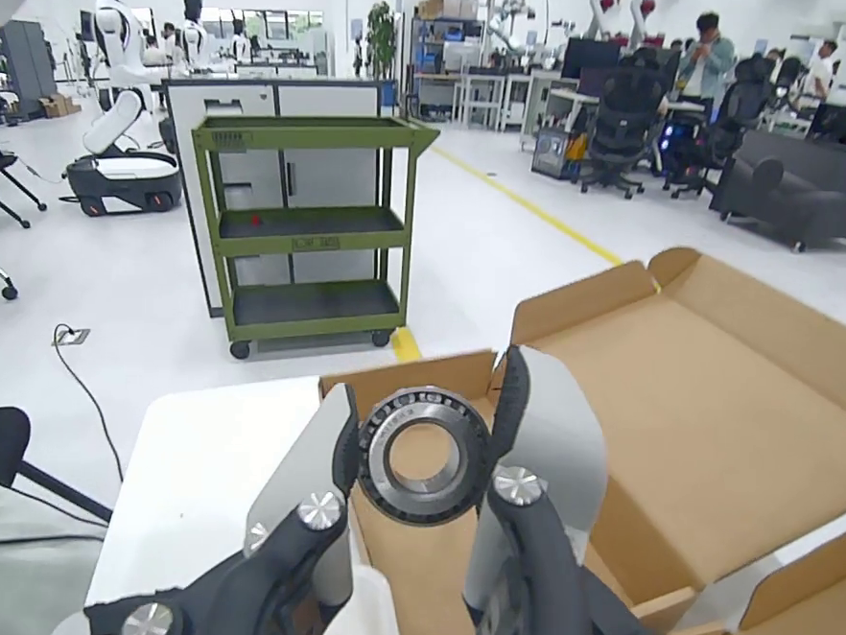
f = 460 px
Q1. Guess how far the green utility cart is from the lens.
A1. 1700 mm

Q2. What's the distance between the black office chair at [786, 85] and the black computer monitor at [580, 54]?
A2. 1404 mm

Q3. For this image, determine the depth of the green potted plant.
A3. 4769 mm

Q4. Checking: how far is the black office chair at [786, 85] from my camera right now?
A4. 2513 mm

